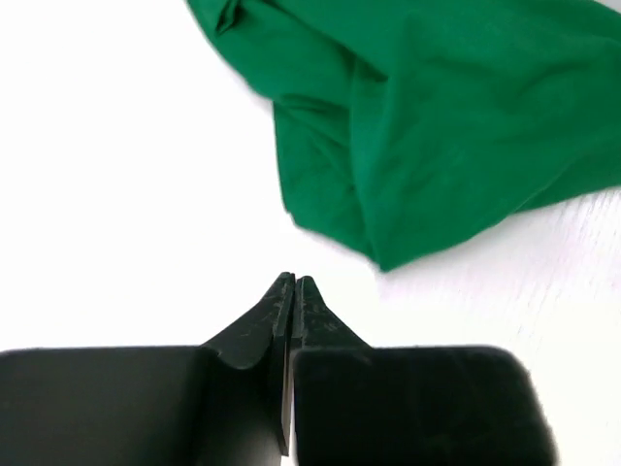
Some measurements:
Q: The surface at (362, 199) or the surface at (12, 221), which one's closer?
A: The surface at (362, 199)
Q: What distance separates the surface at (376, 232) from the camera? [centimetres]
A: About 22.1 cm
Q: The surface at (602, 329) and the surface at (12, 221): distance? [centimetres]
A: About 45.2 cm
Q: Let me check the distance from the surface at (362, 199) to the surface at (72, 120). [centimetres]
A: About 26.0 cm
Q: Estimate how far from the lens the surface at (16, 216) is. [centimetres]
A: About 33.8 cm
Q: Next, the distance between the surface at (376, 232) and the surface at (220, 37). [centimetres]
A: About 17.4 cm
Q: What's the z-distance of the surface at (72, 120) from the camera? [centimetres]
A: About 31.5 cm
